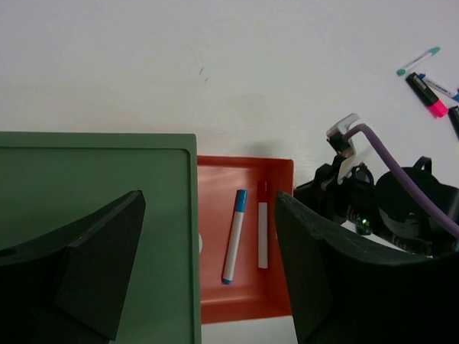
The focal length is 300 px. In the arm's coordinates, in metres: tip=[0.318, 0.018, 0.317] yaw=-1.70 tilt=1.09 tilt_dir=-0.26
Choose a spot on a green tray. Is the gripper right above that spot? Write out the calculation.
Green tray: at (80, 207)
Spot straight below the gripper: (183, 206)
Gap right in the picture ≈ -0.077 m
Gap up in the picture ≈ -0.001 m
Picture right, in the arm's axes = (cos(yaw), sin(yaw)) = (cos(-1.70), sin(-1.70)) = (-0.129, -0.992)
Picture up, in the arm's axes = (-sin(yaw), cos(yaw)) = (0.992, -0.129)
Move = gap right * picture right + gap up * picture up = -0.077 * (-0.129, -0.992) + (-0.001) * (0.992, -0.129) = (0.009, 0.077) m
New position = tip + move = (0.318, 0.018) + (0.009, 0.077) = (0.327, 0.095) m
Length of the move = sqrt(0.009^2 + 0.077^2) = 0.078 m
Lined up (within 0.02 m)? 0.078 >= 0.02, so no
